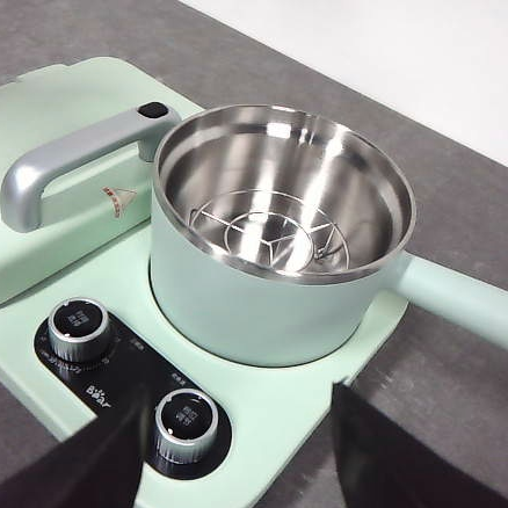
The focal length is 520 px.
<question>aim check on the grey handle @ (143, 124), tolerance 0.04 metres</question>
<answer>nope</answer>
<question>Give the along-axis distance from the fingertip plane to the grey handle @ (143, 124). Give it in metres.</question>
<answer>0.256 metres</answer>
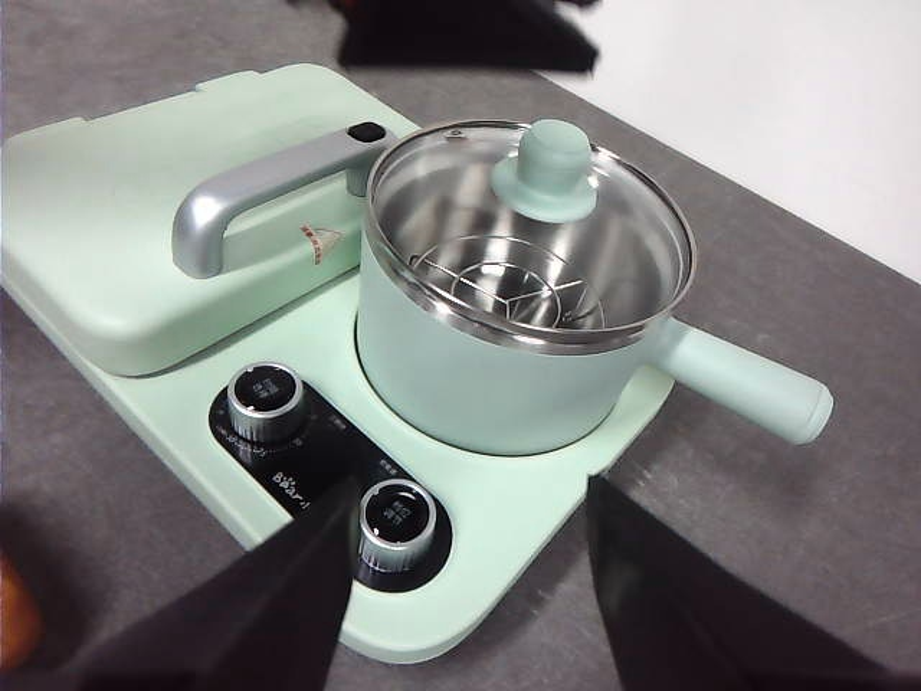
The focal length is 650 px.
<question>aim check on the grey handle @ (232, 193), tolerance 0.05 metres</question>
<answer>nope</answer>
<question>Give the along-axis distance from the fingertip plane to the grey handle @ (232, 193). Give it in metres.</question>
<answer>0.204 metres</answer>
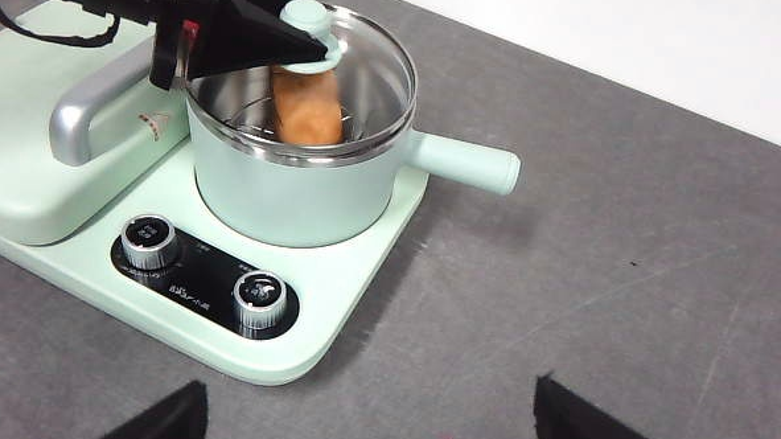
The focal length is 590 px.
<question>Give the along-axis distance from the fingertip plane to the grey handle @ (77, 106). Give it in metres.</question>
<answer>0.283 metres</answer>
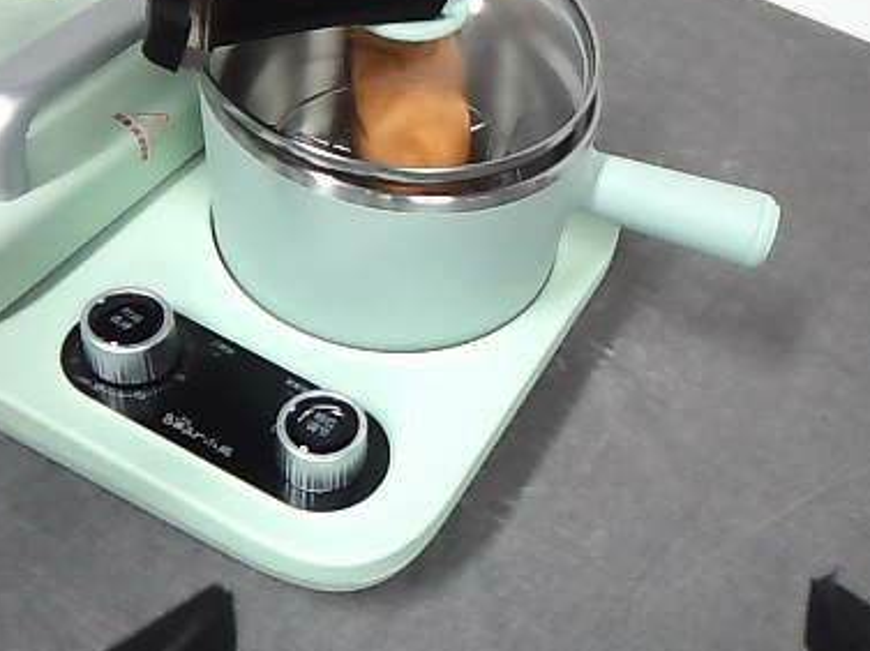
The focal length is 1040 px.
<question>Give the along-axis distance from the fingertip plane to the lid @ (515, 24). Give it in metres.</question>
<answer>0.350 metres</answer>
